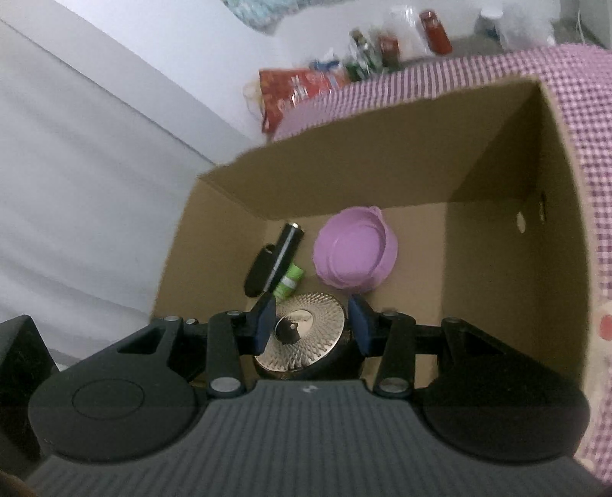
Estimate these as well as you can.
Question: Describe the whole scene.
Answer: An open cardboard box sits on a checked cloth, with a purple round item, a black item, a small green item and a round item with a shiny ridged top inside it. A black gripper is in the foreground, with its fingers near the shiny item. Behind the box are a red packet, some bottles and other household clutter near a pale wall.

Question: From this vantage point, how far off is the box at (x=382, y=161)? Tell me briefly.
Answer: 0.202 metres from the camera.

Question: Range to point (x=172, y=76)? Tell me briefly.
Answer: Roughly 0.736 metres.

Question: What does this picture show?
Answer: A black gripper reaches into an open cardboard box holding a few small objects, including a purple round item and a round item with a shiny ridged top.

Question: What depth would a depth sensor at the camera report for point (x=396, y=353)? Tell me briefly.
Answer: 0.069 metres or so.

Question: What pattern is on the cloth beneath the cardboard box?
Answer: The cloth has a small checked pattern.

